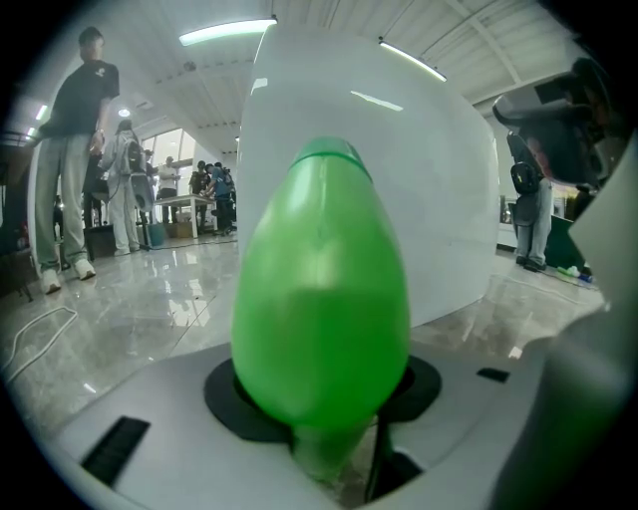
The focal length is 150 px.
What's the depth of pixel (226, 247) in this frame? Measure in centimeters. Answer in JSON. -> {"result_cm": 128}
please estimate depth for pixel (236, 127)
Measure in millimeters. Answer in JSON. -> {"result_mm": 3042}
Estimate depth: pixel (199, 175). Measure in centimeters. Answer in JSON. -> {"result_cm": 264}
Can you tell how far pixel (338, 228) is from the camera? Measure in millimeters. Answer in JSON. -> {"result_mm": 103}
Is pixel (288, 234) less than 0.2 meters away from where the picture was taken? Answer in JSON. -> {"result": true}
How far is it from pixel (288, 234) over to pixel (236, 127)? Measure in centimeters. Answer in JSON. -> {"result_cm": 512}
